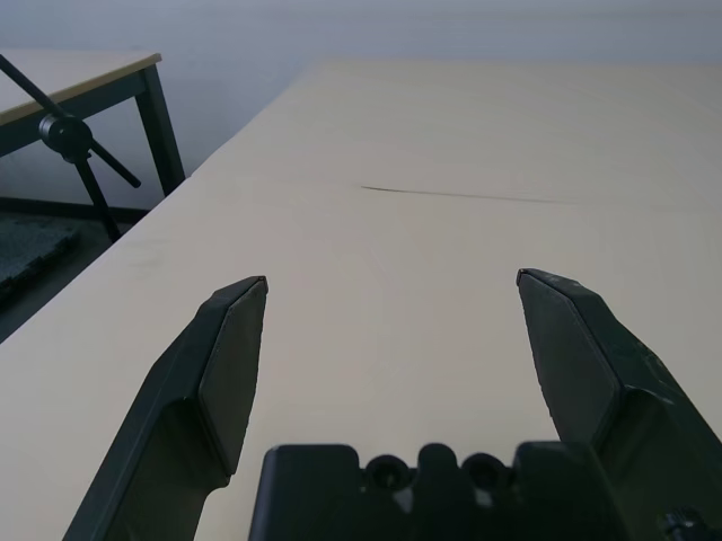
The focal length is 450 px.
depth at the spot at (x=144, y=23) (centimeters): 136.5
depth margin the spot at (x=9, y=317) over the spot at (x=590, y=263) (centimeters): 110.5
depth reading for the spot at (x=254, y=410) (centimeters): 23.7
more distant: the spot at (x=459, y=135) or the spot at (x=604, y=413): spot at (x=459, y=135)
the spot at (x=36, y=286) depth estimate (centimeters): 156.5
